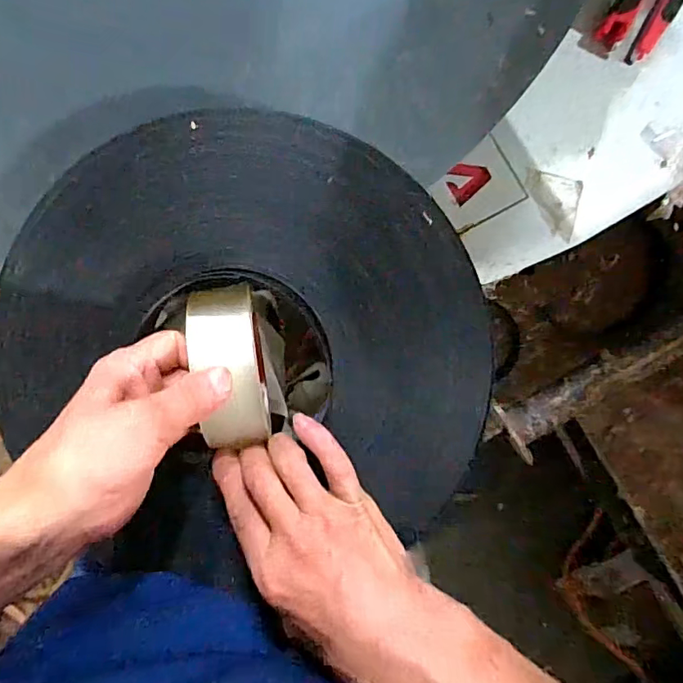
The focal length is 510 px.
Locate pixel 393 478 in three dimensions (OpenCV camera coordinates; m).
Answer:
(0.032, 0.087, 0.343)

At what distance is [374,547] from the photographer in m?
0.31

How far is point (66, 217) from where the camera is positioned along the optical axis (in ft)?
1.06

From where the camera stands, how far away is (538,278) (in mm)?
682

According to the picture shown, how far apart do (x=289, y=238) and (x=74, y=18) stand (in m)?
0.23

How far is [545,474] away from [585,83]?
3.794 feet

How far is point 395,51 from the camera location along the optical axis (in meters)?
0.34

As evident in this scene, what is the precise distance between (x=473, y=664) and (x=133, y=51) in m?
0.43

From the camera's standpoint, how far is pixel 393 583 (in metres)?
0.30

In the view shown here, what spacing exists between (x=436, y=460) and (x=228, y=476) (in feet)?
0.44

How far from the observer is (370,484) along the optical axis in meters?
0.34

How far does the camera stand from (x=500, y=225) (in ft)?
1.41

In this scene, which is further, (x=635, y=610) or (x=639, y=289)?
(x=635, y=610)

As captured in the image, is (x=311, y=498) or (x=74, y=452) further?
(x=311, y=498)

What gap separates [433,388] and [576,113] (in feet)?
0.77

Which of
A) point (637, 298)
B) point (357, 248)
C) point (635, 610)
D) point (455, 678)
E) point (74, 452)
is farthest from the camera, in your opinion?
point (635, 610)

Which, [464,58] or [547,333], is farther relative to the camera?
[547,333]

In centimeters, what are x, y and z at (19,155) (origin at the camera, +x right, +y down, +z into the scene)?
(-23.6, -13.6, 34.4)

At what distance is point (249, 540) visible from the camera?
0.31 metres

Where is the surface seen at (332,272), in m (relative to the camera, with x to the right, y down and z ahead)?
(-0.007, -0.045, 0.331)

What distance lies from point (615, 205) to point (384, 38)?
22.2cm

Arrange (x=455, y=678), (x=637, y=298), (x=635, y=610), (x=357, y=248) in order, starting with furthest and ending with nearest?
(x=635, y=610)
(x=637, y=298)
(x=357, y=248)
(x=455, y=678)

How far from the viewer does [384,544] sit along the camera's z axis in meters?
0.31
